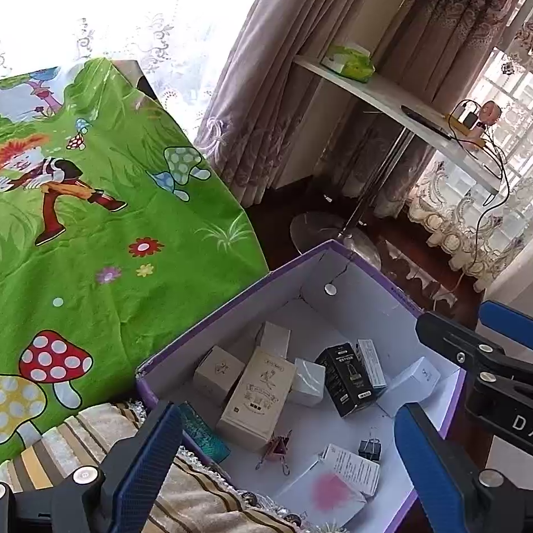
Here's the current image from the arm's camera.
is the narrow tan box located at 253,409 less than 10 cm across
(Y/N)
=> Y
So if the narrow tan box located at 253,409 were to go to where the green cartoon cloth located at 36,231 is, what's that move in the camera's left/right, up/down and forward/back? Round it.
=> 23 cm left; 18 cm up; 4 cm back
